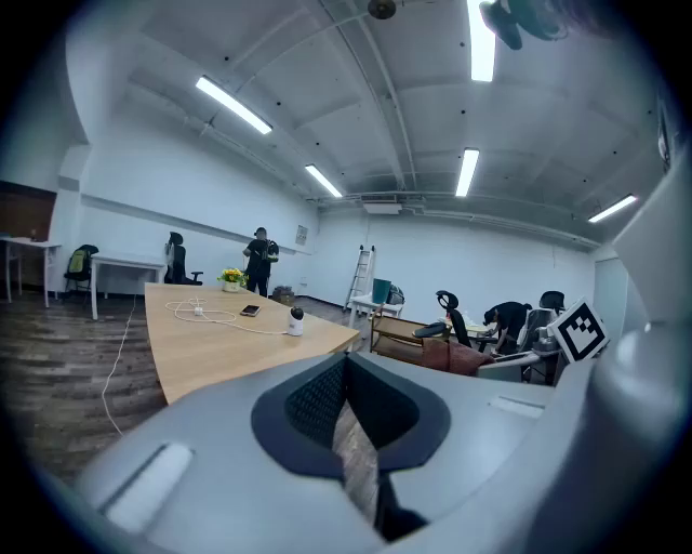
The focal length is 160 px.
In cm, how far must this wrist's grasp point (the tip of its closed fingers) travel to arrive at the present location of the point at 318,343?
55.2

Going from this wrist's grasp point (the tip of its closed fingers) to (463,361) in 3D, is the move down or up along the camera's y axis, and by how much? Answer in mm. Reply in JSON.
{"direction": "down", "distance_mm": 68}

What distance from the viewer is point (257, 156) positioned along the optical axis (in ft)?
8.488

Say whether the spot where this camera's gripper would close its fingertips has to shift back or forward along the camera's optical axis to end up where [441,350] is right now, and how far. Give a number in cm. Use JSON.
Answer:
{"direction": "forward", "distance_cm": 9.8}

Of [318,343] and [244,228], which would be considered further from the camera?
[244,228]

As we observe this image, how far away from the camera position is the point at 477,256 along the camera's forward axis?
3.232 meters

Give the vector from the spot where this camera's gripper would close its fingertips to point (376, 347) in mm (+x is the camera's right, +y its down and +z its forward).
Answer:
(291, 639, 1304)

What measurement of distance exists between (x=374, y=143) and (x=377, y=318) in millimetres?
3001

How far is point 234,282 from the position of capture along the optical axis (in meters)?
1.099

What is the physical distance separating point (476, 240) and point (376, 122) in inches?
131.92

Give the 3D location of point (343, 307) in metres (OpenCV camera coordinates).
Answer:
(-0.032, 0.982, 4.519)

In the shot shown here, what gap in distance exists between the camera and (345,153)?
2877mm

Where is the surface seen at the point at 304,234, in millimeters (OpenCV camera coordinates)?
(-1213, -1174, 4798)

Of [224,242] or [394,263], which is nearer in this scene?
[224,242]

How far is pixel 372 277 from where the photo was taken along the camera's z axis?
14.122 feet

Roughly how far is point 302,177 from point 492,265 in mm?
5117

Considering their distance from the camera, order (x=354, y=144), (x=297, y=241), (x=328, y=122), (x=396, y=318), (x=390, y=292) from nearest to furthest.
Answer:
(x=396, y=318) < (x=390, y=292) < (x=328, y=122) < (x=354, y=144) < (x=297, y=241)

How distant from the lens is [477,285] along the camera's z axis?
125.41 inches

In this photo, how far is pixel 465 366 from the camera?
173mm

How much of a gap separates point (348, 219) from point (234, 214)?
10.240 ft

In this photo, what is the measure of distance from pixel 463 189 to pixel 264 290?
13.481 feet

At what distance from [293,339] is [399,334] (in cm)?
98.4

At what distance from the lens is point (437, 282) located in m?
3.600

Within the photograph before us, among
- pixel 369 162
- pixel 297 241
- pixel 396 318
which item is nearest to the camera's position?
pixel 396 318

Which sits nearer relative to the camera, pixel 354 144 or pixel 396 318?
pixel 396 318

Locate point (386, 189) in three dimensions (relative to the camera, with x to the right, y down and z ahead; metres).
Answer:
(1.117, -2.208, 3.995)

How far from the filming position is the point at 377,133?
2.109 meters
